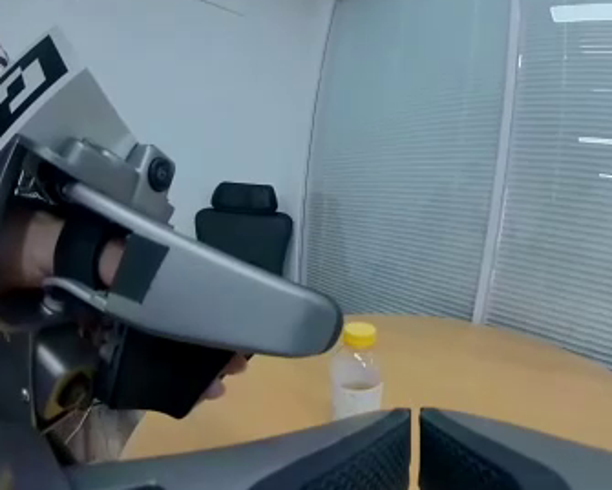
Work out how far the surface at 424,31 is from the camera's viewpoint. [cm] Looks like 90.7 cm.
Which one is more distant from the lens: the surface at 538,97 or the bottle at 357,373? The surface at 538,97 is farther.
the surface at 393,198 vs the surface at 554,394, which is further away It would be the surface at 393,198.
the surface at 605,245 vs the surface at 200,181, which is further away I'd go with the surface at 200,181.
Let me know the depth of the surface at 574,322. [cm] Looks like 51.0 cm.
Please estimate how far the surface at 424,31 lies from the bottle at 357,373. [cm] About 124.4 cm, straight-line.
how far apart the surface at 574,322 and the surface at 393,198
[cm] Close to 79.7 cm.
